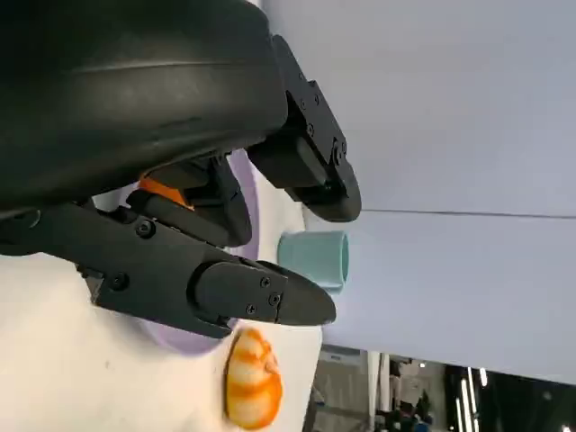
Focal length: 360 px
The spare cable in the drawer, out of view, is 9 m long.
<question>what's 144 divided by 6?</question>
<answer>It's 24.</answer>
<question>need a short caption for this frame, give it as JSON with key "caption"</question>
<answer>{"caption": "Black robot gripper over a white table with a purple dish, a teal cup and a striped orange item"}</answer>
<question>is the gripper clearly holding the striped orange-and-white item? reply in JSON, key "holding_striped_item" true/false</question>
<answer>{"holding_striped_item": false}</answer>
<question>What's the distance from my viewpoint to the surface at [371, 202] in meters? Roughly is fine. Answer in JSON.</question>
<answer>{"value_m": 0.59}</answer>
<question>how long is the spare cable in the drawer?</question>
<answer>The spare cable is 9 m long.</answer>
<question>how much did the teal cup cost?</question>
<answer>Can't tell from the photo.</answer>
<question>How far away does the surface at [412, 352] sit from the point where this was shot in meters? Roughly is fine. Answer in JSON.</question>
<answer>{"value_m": 0.76}</answer>
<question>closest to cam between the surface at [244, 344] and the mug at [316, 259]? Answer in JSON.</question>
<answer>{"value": "surface at [244, 344]"}</answer>
